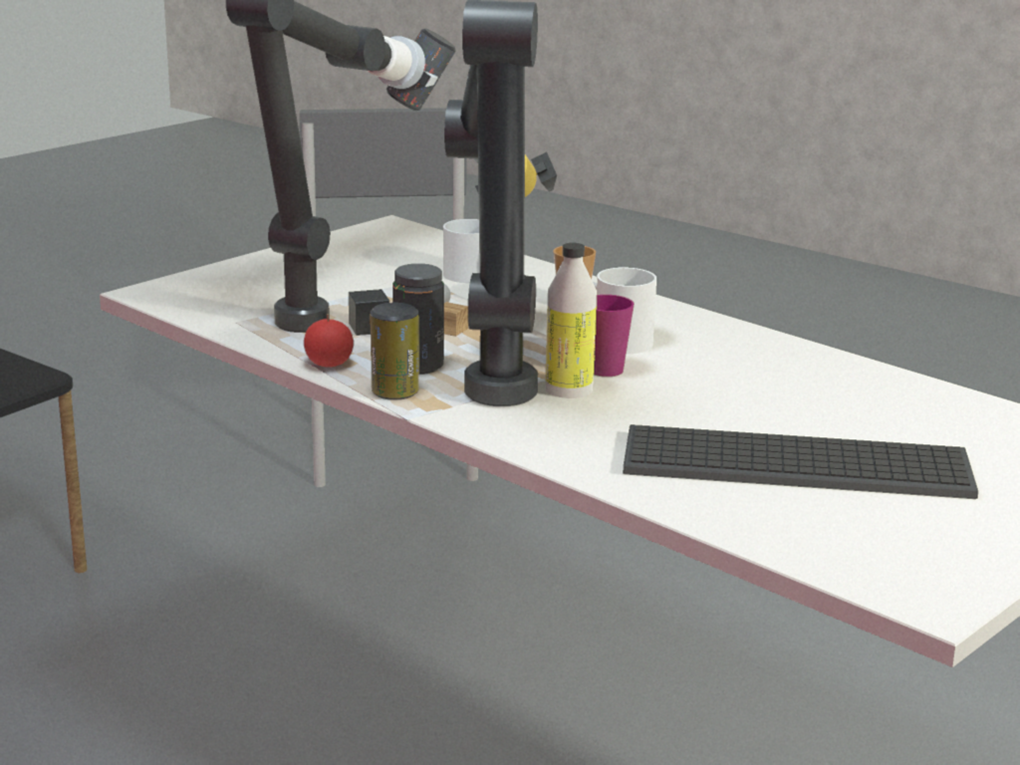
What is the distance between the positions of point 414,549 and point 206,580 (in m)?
0.477

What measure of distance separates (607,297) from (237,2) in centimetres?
66.1

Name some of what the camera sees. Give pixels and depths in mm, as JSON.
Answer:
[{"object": "mug", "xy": [460, 249], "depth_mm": 2723}, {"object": "can", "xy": [394, 351], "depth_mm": 2243}]

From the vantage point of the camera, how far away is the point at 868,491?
2.035m

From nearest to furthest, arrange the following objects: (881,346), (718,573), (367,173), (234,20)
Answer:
(234,20)
(718,573)
(367,173)
(881,346)

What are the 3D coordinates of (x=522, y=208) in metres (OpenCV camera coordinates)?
(0.016, -0.227, 2.163)

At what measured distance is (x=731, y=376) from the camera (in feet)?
7.814

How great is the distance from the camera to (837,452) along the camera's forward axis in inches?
82.70

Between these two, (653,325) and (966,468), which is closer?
(966,468)

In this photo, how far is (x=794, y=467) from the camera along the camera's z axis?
6.748 feet

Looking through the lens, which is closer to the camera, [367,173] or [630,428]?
[630,428]

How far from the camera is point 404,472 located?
4169 millimetres

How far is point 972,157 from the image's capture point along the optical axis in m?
5.470

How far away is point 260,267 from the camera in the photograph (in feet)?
9.190

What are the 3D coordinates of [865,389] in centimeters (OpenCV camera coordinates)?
(50.3, 1.1, 234.1)

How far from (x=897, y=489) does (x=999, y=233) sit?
3702mm

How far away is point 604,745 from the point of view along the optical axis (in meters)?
3.088

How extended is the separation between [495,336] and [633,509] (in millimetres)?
378
